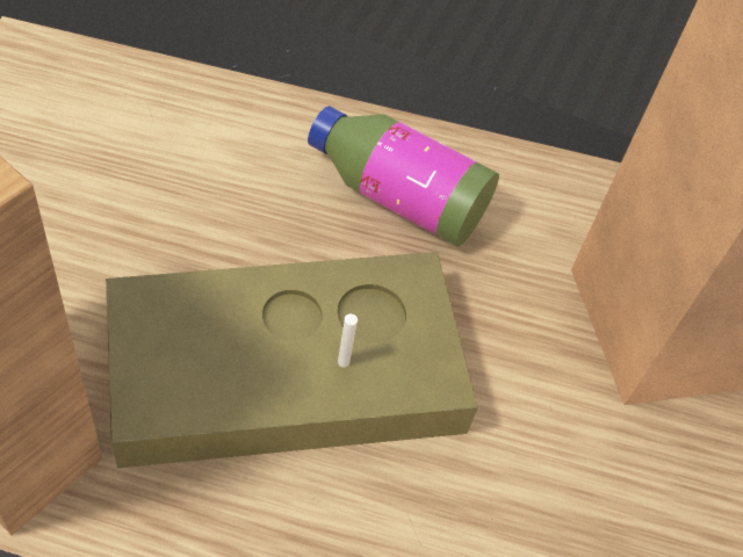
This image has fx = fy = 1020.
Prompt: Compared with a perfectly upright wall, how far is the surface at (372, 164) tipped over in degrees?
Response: 38

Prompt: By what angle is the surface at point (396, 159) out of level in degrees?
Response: 31

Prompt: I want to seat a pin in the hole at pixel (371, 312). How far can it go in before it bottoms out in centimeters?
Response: 0.5

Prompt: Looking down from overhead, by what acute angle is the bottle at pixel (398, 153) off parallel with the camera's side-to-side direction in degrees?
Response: 32

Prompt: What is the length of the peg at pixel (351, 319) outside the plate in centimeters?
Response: 4.5

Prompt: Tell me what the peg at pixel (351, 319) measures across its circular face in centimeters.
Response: 0.7

